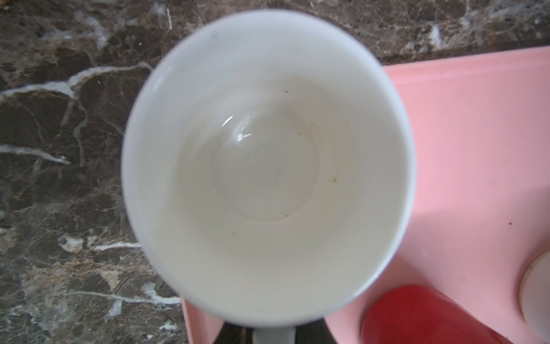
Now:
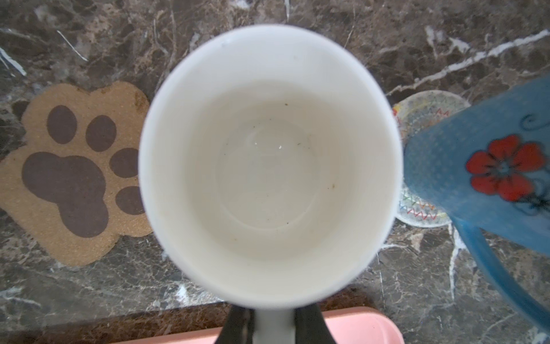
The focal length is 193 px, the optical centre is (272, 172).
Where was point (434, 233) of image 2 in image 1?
out of view
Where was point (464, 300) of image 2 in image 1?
out of view
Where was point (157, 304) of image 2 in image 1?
[411, 45]
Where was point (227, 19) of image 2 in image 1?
out of view
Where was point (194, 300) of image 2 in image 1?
[447, 42]
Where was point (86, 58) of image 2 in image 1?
out of view
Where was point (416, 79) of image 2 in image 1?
out of view
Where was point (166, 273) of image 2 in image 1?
[421, 12]
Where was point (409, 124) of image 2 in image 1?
out of view
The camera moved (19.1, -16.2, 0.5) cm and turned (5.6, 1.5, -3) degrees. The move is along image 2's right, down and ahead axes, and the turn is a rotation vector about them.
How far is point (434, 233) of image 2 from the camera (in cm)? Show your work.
Match in image 1: out of view, so can't triangulate
Estimated depth ≈ 16.9 cm
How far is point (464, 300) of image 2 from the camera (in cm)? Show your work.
Match in image 1: out of view, so can't triangulate
Estimated depth ≈ 17.2 cm
